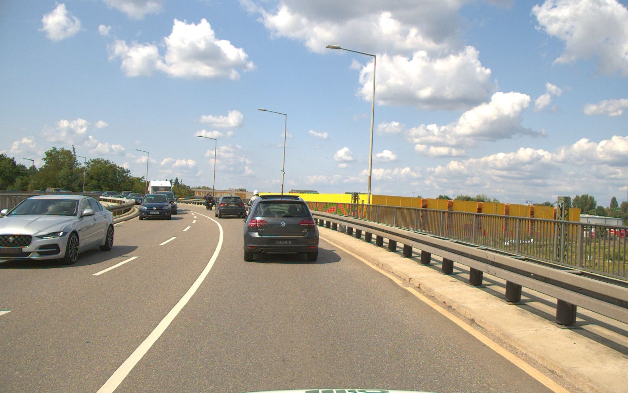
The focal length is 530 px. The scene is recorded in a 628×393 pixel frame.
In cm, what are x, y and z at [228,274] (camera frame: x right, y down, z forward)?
(-170, 145, 990)

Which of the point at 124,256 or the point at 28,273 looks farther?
the point at 124,256

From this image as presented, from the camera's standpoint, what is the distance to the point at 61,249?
1112 cm

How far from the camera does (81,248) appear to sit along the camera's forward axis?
11.8m

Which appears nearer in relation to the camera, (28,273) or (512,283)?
(512,283)

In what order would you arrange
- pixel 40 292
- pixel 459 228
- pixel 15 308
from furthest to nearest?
pixel 459 228 → pixel 40 292 → pixel 15 308

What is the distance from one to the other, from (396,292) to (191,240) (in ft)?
33.1

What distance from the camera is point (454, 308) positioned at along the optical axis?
7.16m

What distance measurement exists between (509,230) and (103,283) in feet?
31.3

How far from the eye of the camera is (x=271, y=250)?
1119 centimetres

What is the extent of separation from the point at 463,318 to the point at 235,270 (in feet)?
17.1

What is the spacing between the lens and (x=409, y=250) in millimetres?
12582

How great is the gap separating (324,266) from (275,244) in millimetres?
1137

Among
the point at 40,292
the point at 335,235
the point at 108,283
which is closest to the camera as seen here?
the point at 40,292

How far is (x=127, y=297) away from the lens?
772 cm

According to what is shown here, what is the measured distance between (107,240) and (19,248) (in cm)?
332

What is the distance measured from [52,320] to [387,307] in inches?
166

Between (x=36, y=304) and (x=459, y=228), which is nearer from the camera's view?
(x=36, y=304)

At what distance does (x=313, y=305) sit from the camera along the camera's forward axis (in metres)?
7.33

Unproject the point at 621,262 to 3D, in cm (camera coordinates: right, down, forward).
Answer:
(526, 115, 918)

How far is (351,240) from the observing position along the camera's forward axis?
54.9 feet

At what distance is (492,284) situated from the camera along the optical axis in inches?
343

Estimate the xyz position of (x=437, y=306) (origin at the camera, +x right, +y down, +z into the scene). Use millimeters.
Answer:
(1657, 1501, 7395)
